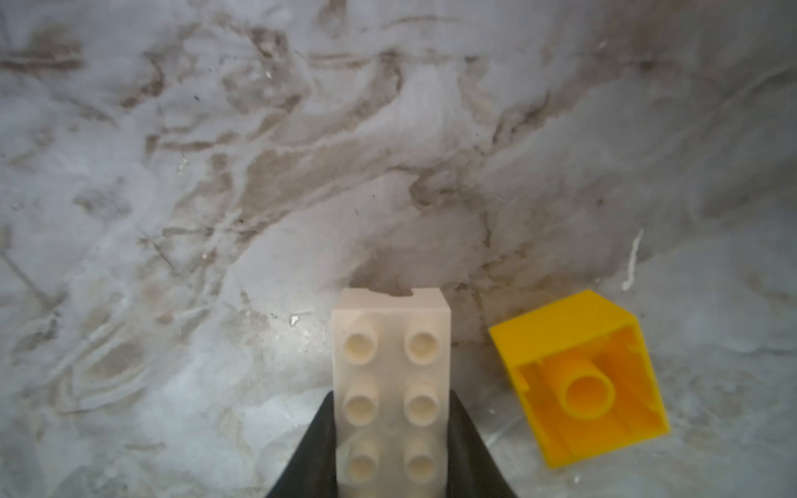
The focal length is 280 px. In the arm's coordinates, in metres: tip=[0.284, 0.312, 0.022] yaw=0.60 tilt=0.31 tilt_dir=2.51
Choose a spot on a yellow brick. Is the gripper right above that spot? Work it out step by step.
Yellow brick: at (582, 379)
Where the gripper would land: (394, 406)
Error right in the image: about 0.051 m
Error up in the image: about 0.022 m
Image right, in the arm's axes = (cos(yaw), sin(yaw)) = (cos(0.60), sin(0.60)) = (0.825, 0.565)
Image up, in the arm's axes = (-sin(yaw), cos(yaw)) = (-0.565, 0.825)
Move = error right * image right + error up * image up = 0.051 * (0.825, 0.565) + 0.022 * (-0.565, 0.825) = (0.030, 0.047) m
Target = tip + move = (0.284, 0.312) + (0.030, 0.047) = (0.314, 0.359) m
Distance to move = sqrt(0.030^2 + 0.047^2) = 0.056 m
Lined up (within 0.02 m)? 0.056 >= 0.02, so no
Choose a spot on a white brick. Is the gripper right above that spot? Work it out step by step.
White brick: at (390, 388)
Where the gripper would land: (394, 406)
Error right in the image: about 0.000 m
Error up in the image: about 0.018 m
Image right, in the arm's axes = (cos(yaw), sin(yaw)) = (cos(0.60), sin(0.60)) = (0.825, 0.565)
Image up, in the arm's axes = (-sin(yaw), cos(yaw)) = (-0.565, 0.825)
Move = error right * image right + error up * image up = 0.000 * (0.825, 0.565) + 0.018 * (-0.565, 0.825) = (-0.010, 0.015) m
Target = tip + move = (0.284, 0.312) + (-0.010, 0.015) = (0.274, 0.327) m
Distance to move = sqrt((-0.010)^2 + 0.015^2) = 0.018 m
Lined up (within 0.02 m)? 0.018 < 0.02, so yes
